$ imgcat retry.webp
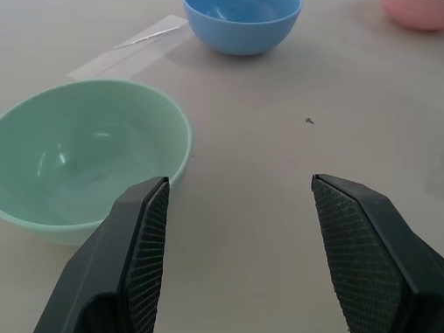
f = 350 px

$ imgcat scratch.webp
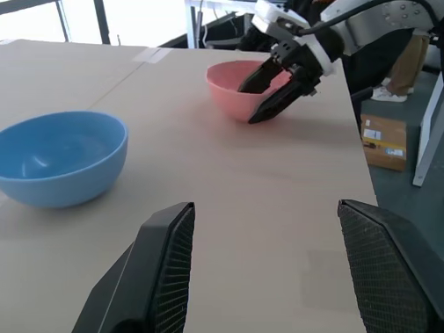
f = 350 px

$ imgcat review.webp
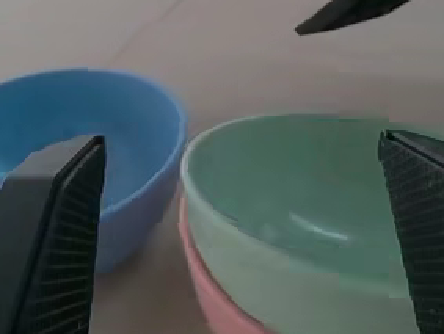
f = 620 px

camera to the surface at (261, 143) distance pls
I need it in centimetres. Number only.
27.8
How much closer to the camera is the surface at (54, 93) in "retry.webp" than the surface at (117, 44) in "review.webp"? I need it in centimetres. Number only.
23.9
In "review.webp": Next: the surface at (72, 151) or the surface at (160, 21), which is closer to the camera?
surface at (72, 151)
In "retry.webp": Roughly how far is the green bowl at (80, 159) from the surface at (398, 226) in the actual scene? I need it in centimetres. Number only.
25.3
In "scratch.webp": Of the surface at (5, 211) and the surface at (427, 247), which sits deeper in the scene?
surface at (5, 211)
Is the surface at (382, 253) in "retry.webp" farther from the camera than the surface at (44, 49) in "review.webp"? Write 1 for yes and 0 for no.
0
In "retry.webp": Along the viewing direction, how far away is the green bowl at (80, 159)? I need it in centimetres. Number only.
27.3
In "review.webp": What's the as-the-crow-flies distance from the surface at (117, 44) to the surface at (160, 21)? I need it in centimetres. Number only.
5.4
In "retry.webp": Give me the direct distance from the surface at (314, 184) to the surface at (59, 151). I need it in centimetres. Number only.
22.5
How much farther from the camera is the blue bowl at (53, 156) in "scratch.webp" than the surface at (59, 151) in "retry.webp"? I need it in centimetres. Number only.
13.0
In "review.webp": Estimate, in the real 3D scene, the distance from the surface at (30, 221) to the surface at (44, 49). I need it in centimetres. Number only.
46.1
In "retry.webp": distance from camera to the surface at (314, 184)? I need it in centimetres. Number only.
10.4
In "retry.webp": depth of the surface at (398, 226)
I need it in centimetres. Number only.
7.0
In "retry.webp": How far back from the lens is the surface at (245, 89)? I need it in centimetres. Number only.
35.7
